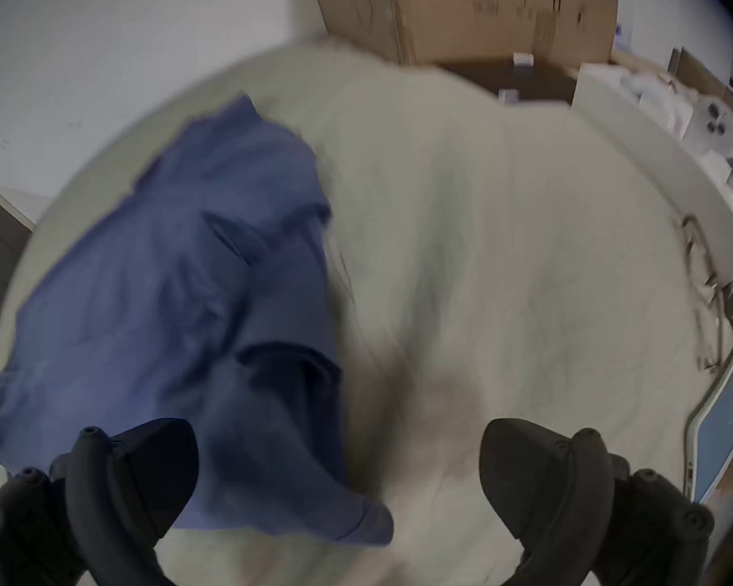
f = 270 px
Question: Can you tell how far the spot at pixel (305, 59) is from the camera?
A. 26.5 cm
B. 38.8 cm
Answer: B. 38.8 cm

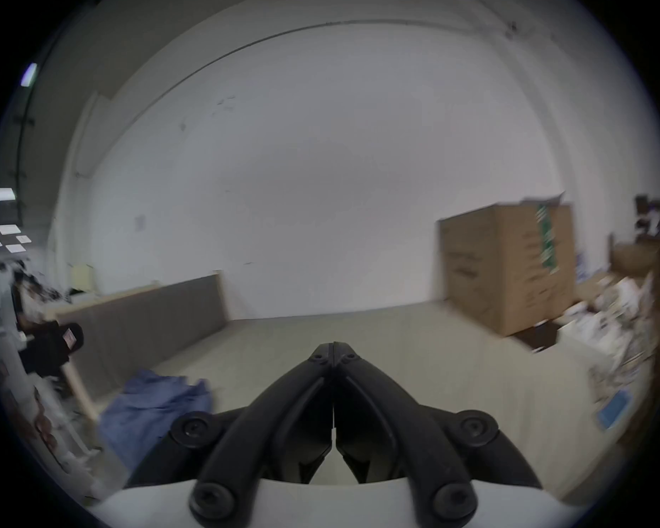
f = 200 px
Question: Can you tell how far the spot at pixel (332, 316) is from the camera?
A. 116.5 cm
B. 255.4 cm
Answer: A. 116.5 cm

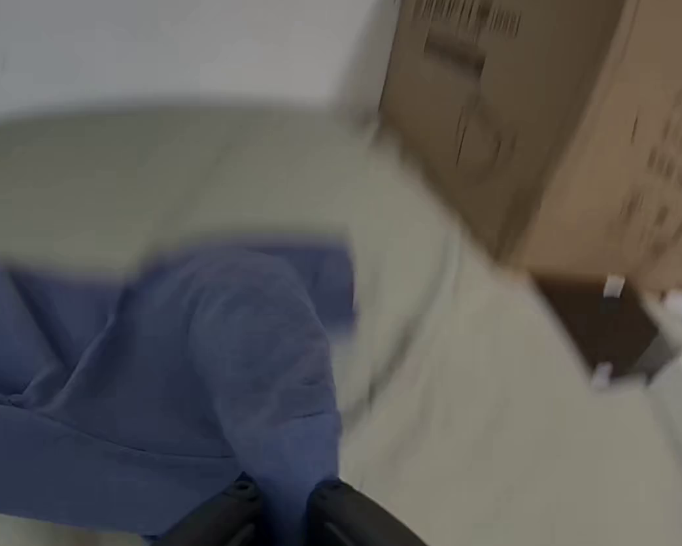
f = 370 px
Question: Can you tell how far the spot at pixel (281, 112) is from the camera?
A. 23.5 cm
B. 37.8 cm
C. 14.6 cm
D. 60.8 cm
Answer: D. 60.8 cm

